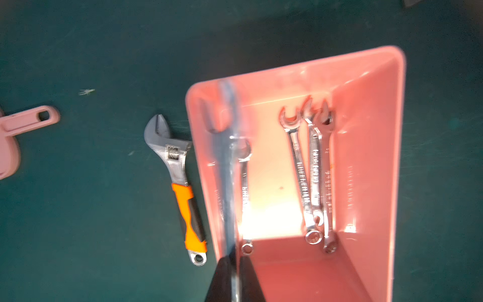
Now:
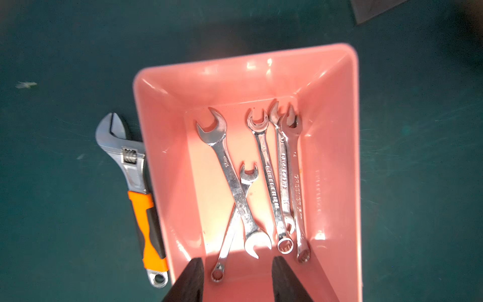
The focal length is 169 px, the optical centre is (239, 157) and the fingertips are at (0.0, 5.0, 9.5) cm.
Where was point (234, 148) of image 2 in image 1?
[266, 145]
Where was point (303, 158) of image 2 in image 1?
[335, 153]
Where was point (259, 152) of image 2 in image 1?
[291, 149]
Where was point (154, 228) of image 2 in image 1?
[195, 215]
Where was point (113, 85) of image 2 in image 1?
[156, 88]
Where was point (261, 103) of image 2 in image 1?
[295, 101]
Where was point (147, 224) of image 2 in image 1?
[188, 212]
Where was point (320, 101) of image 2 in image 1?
[359, 98]
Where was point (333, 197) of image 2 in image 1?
[367, 195]
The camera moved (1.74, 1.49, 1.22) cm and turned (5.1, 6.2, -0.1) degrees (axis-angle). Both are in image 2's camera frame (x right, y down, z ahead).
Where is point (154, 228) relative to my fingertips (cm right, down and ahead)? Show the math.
Match in image 1: (195, 215)
Lens distortion: small
Without the rotation = (195, 215) rotated by (-5.1, -6.2, 0.1) degrees = (173, 235)
Parallax in x = 173 − 154 = 19 px
Pixels from centre = 173 − 239 = -66 px
Depth = (focal length × move right − pixels from centre × move ahead) / parallax = (169 × 1.74 − (-66) × 1.22) / 19 = (294.06 − (-80.52)) / 19 = 374.58 / 19 = 19.7 cm
Right of the camera ≈ -9.8 cm
Down from the camera ≈ 7.7 cm
Offset = (right, down, depth) − fingertips = (-9.8, 7.7, 19.7) − (0.0, 5.0, 9.5) = (-9.8, 2.7, 10.2) cm
Between the fingers? no
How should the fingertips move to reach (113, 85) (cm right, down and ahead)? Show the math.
Match in image 1: (156, 88)
Lens distortion: small
Without the rotation = (156, 88) rotated by (-5.1, -6.2, 0.1) degrees = (135, 101)
Parallax in x = 135 − 113 = 22 px
Pixels from centre = 135 − 239 = -104 px
Depth = (focal length × move right − pixels from centre × move ahead) / parallax = (169 × 1.74 − (-104) × 1.22) / 22 = (294.06 − (-126.88)) / 22 = 420.94 / 22 = 19.1 cm
Right of the camera ≈ -14.3 cm
Down from the camera ≈ -7.7 cm
Offset = (right, down, depth) − fingertips = (-14.3, -7.7, 19.1) − (0.0, 5.0, 9.5) = (-14.3, -12.7, 9.6) cm
Between the fingers? no
